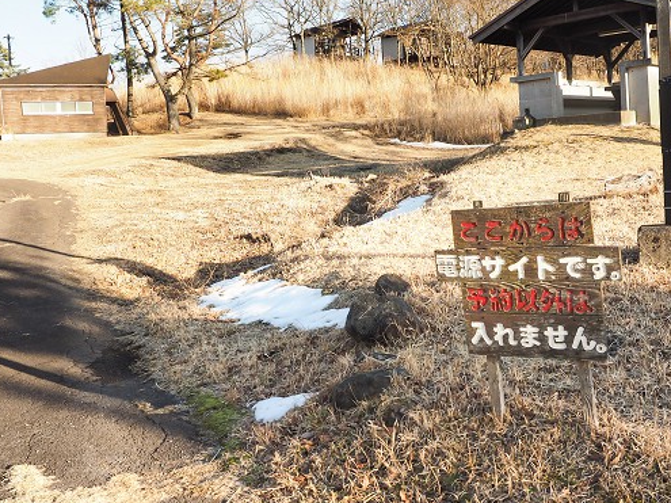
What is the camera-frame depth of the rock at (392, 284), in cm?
645.3
